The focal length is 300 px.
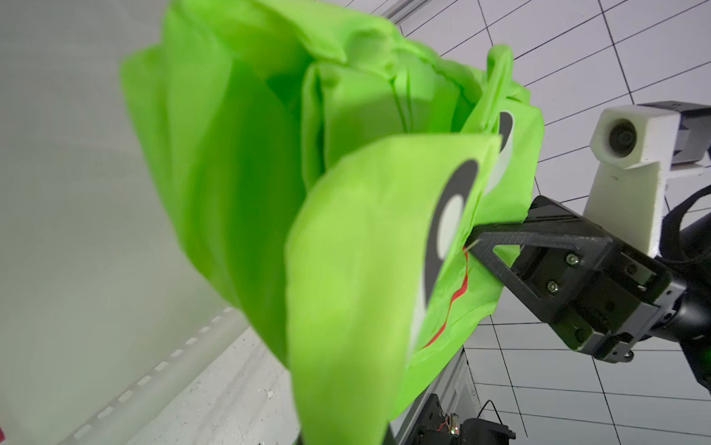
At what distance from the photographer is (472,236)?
16.9cm

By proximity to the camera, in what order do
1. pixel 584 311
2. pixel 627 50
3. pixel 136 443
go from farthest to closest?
1. pixel 627 50
2. pixel 136 443
3. pixel 584 311

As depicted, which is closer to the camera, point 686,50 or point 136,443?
point 136,443

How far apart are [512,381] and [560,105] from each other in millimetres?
579

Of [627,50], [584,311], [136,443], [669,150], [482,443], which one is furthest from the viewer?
[627,50]

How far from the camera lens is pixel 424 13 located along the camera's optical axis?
693mm

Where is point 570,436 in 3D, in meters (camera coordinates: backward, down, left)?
(-0.715, 0.428, -0.459)

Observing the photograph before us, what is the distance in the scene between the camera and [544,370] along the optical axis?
70.6 centimetres

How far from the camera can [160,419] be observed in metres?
0.26

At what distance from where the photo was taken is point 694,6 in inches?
19.64

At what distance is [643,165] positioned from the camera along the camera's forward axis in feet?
0.56

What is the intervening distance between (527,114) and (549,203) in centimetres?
8.0

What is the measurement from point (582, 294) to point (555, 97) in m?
0.57

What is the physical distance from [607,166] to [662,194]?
3.3cm

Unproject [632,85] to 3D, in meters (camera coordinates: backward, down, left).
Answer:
(-0.558, -0.228, -0.484)

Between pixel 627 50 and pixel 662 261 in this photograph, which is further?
pixel 627 50

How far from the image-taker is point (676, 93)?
0.53m

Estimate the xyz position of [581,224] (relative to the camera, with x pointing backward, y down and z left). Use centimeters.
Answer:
(-18.8, 0.0, -13.1)

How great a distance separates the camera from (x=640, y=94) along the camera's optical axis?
555 millimetres

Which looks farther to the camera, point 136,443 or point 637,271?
point 136,443

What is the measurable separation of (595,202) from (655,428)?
69.2 centimetres

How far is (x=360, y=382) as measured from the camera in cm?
6.5

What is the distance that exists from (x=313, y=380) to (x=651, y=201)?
0.666ft
